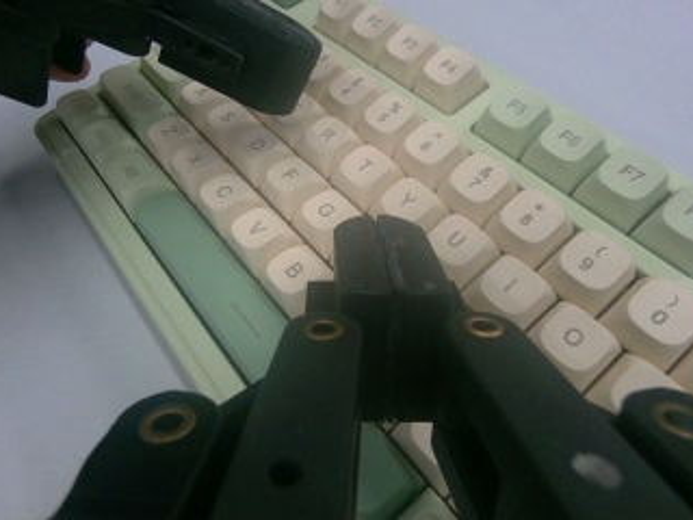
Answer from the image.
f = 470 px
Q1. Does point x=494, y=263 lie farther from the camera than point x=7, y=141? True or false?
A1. false

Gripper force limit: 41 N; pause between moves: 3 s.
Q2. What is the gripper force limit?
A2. The gripper force limit is 41 N.

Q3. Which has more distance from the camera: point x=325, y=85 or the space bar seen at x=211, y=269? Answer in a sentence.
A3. Of the space bar seen at x=211, y=269 and point x=325, y=85, the one with the larger depth is point x=325, y=85.

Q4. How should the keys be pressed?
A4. Gently, straight down, one at a time.

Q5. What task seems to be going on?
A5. A gripper seems to be reaching toward a keyboard, perhaps to press its keys.

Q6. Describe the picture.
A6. A black gripper is held over a cream and green keyboard on a pale surface, with another dark device at the upper left.

